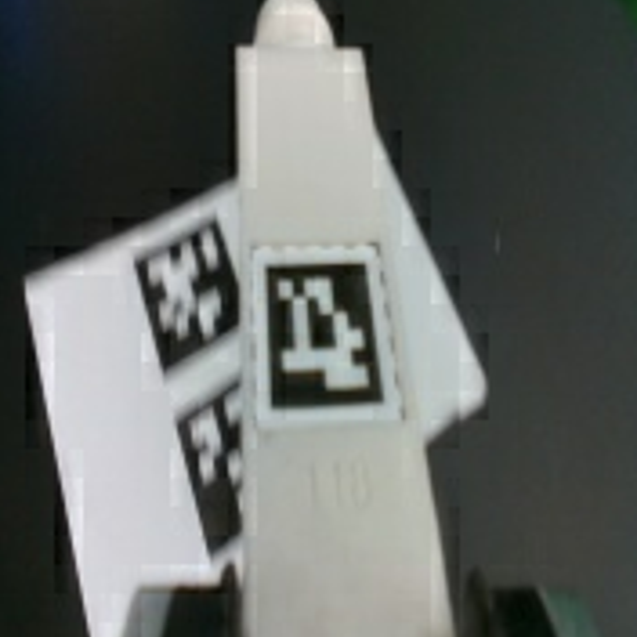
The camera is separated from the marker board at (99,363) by 287 mm.
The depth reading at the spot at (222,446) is 282 mm.
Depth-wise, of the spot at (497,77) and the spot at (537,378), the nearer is the spot at (537,378).
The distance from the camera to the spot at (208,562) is 262 mm.
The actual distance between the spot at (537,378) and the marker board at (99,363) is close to 237 mm.
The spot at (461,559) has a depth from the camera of 281 mm.
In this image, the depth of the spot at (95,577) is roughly 253 mm.
